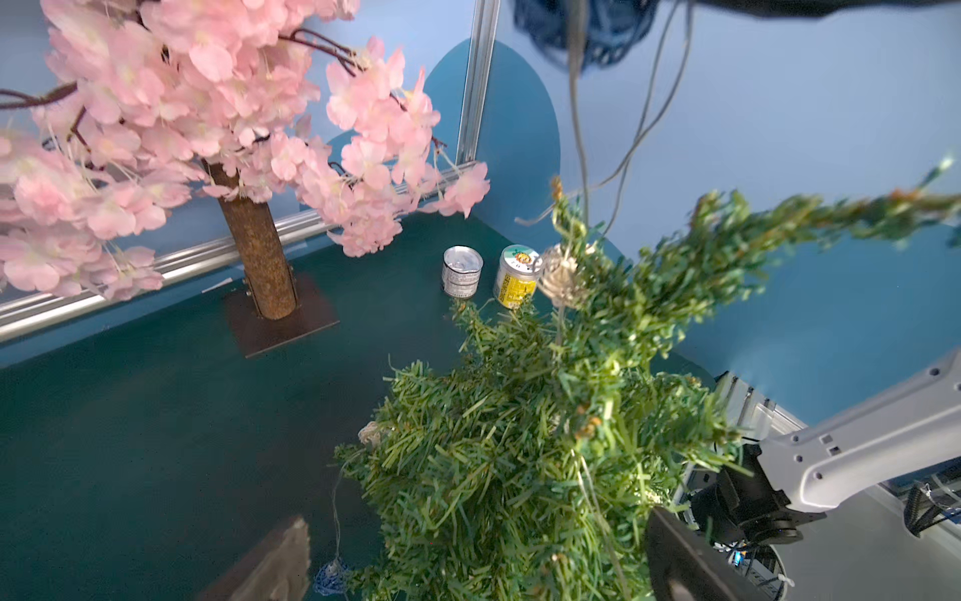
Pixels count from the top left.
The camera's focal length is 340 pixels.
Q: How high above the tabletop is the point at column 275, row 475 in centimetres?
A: 0.0 centimeters.
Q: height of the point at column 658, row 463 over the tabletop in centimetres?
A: 30.7 centimeters.
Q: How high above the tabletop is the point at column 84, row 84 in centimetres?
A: 33.2 centimeters.
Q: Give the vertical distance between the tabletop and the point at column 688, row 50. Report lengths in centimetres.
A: 38.7 centimeters.
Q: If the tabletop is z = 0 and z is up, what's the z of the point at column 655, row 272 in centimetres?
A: 38.5 centimeters.
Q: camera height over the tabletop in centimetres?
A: 44.6 centimeters.
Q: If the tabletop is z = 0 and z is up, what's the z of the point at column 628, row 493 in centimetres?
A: 30.5 centimeters.
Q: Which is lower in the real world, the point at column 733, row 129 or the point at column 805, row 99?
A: The point at column 733, row 129.
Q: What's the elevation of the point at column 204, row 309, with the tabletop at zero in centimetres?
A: 0.0 centimeters.
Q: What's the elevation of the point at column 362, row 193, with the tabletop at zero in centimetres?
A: 28.2 centimeters.
